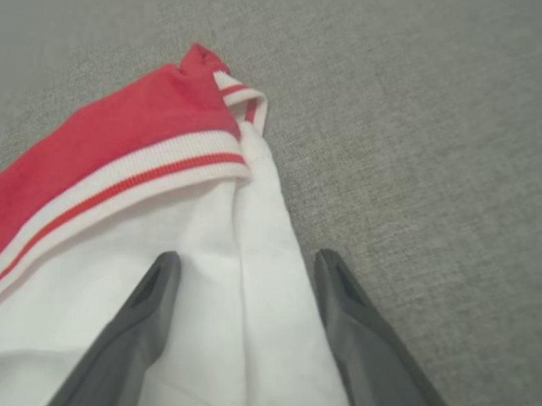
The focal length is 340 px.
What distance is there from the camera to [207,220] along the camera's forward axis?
10.0 cm

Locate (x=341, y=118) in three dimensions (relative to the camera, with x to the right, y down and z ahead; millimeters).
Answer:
(22, -27, 113)

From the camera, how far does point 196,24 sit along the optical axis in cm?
15.5

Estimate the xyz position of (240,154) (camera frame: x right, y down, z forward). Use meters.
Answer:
(-0.010, -0.015, 0.105)

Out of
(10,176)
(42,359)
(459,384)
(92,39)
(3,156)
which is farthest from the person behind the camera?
(92,39)

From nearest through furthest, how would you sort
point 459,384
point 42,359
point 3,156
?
point 459,384, point 42,359, point 3,156

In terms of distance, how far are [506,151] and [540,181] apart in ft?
0.038

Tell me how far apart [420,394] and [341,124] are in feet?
0.258

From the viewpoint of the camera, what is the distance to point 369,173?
0.102 m

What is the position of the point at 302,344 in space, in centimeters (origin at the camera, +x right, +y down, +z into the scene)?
(0.8, 3.6, 8.3)

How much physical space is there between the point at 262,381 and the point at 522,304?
0.064 metres

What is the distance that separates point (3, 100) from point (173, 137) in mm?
144

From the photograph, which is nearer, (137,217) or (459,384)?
(459,384)

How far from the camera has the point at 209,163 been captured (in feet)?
0.316

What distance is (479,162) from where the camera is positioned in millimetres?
97

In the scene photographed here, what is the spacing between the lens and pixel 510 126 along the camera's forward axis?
0.326 ft

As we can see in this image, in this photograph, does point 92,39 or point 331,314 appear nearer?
point 331,314

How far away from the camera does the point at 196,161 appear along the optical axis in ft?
0.315

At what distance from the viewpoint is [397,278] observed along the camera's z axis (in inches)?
3.46

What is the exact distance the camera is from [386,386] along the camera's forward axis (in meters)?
0.064

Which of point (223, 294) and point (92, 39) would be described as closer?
point (223, 294)

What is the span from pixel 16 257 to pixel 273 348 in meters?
0.088

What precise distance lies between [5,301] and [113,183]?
0.193 ft
